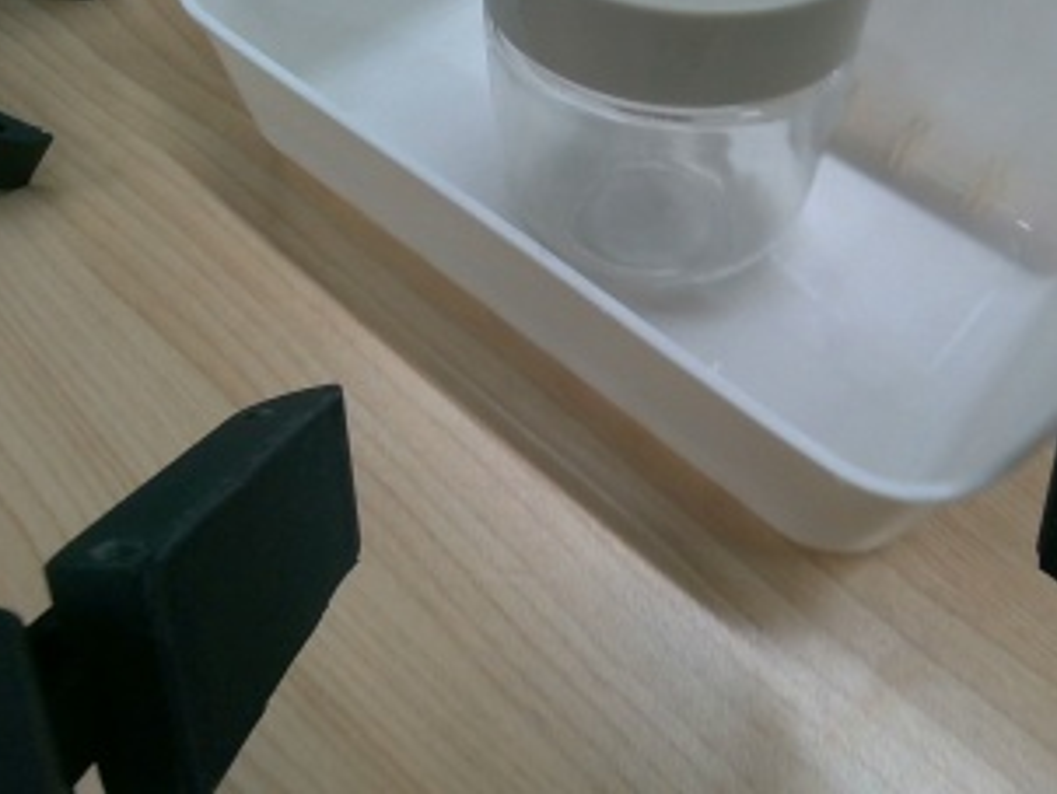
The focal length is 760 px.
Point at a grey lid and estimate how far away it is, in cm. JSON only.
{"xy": [670, 29], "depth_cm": 12.6}
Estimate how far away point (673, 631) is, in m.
0.160
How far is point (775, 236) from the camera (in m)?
0.192
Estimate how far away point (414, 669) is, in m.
0.153
